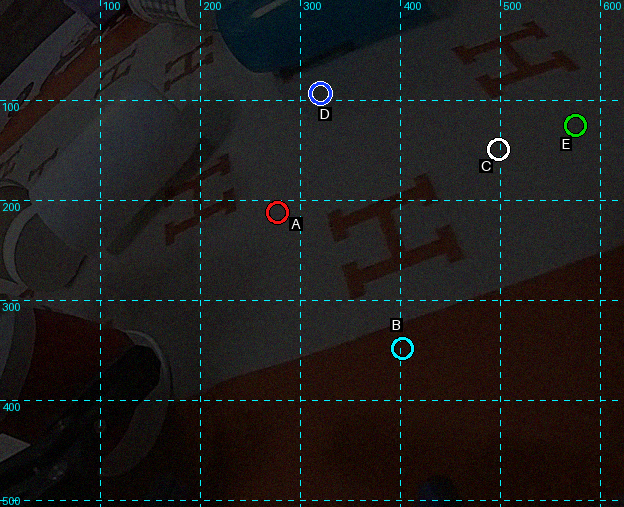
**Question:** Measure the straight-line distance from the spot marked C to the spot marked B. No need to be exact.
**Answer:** 9cm

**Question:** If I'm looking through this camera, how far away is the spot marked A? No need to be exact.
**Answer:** 22cm

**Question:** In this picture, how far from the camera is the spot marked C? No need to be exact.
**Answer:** 19cm

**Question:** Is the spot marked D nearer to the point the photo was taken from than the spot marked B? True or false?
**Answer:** false

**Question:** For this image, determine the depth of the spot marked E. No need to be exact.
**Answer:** 17cm

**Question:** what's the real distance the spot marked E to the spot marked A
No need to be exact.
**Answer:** 13cm

